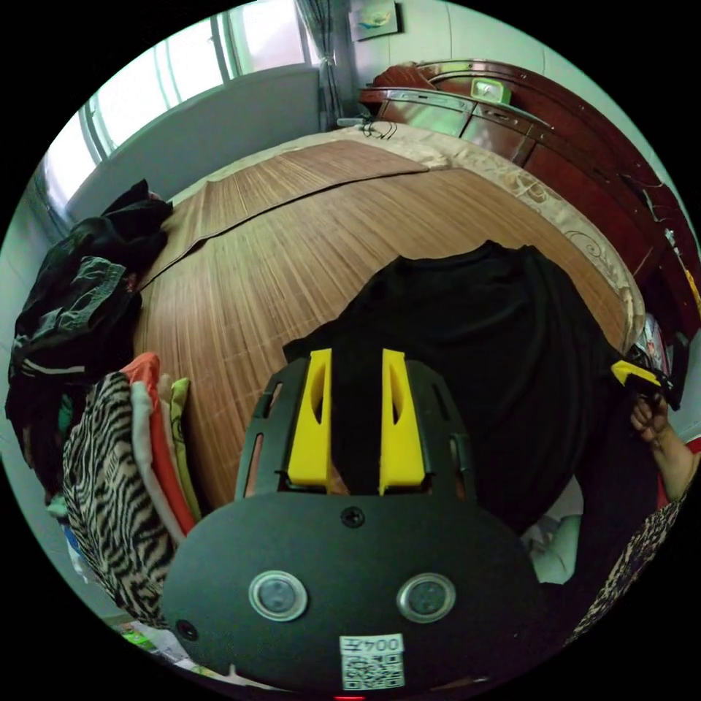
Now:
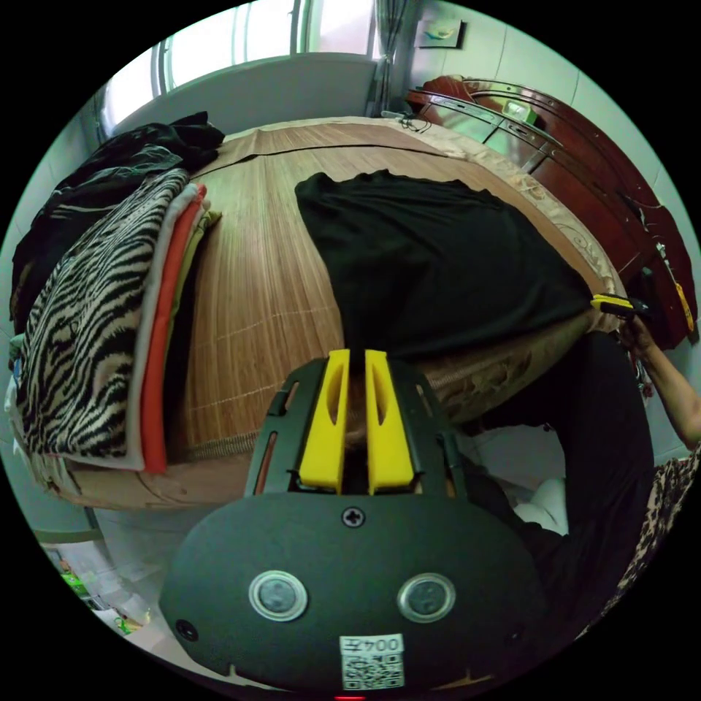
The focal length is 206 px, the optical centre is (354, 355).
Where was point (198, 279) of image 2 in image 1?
[209, 497]
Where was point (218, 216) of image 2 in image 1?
[186, 389]
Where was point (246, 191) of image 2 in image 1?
[203, 328]
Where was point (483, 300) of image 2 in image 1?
[508, 476]
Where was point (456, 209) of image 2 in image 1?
[473, 298]
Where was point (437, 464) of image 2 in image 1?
on the gripper
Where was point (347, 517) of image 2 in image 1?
on the gripper
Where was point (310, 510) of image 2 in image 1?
on the gripper
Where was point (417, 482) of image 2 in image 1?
on the gripper
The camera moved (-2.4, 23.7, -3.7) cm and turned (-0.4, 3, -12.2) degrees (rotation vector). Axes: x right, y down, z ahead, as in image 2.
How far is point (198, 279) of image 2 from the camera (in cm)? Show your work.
Match in image 1: (209, 497)
Lens distortion: too large to triangulate
Depth ≈ 21.5 cm
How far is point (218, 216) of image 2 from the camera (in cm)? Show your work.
Match in image 1: (186, 389)
Lens distortion: too large to triangulate
Depth ≈ 26.4 cm
